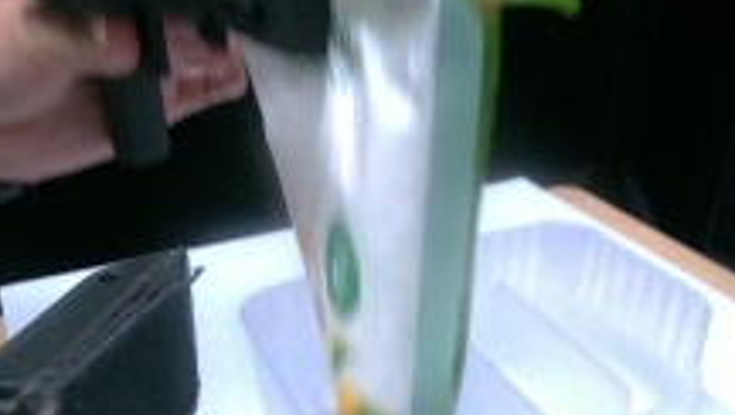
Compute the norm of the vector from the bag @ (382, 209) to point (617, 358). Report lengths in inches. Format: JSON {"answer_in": 13.4}
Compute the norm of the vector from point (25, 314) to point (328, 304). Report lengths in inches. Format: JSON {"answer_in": 17.5}
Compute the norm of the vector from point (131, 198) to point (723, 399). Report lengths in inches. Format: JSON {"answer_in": 48.6}
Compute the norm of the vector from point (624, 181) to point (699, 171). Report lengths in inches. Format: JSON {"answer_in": 6.8}
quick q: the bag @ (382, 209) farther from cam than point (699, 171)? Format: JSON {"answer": false}
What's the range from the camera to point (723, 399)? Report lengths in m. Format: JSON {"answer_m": 0.451}
